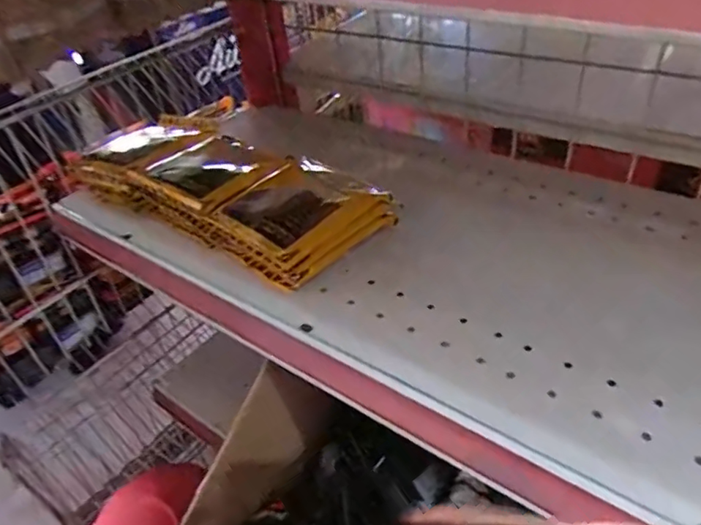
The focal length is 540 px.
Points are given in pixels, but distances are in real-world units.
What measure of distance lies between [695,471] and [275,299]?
26.8 cm

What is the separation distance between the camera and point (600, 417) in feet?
0.973

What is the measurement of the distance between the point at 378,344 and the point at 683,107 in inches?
13.10

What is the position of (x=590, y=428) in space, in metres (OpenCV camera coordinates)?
(0.129, 0.090, 0.292)

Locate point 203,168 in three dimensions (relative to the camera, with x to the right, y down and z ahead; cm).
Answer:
(-12.3, -7.9, 45.5)

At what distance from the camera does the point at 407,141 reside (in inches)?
23.68

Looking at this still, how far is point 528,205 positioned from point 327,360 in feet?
0.793

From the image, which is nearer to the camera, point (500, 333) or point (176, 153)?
point (500, 333)

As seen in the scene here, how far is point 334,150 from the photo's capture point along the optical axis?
724 millimetres

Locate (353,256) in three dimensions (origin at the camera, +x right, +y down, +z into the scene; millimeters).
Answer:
(3, -5, 414)

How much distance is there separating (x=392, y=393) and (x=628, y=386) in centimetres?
13.5

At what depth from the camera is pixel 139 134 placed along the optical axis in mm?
529

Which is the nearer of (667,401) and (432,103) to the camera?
(667,401)

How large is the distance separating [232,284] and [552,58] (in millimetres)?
340

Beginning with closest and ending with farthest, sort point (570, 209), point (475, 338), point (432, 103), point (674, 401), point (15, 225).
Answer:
point (674, 401) < point (475, 338) < point (570, 209) < point (15, 225) < point (432, 103)

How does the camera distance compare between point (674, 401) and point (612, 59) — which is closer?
point (674, 401)

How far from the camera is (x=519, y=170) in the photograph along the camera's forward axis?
54.3cm

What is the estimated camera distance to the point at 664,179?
1.532 ft

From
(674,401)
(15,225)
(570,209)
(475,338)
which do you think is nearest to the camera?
(674,401)

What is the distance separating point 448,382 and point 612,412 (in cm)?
9.0

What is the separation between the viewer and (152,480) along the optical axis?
0.513 m

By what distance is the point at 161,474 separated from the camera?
0.519 metres

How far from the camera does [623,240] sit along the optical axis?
41.6cm
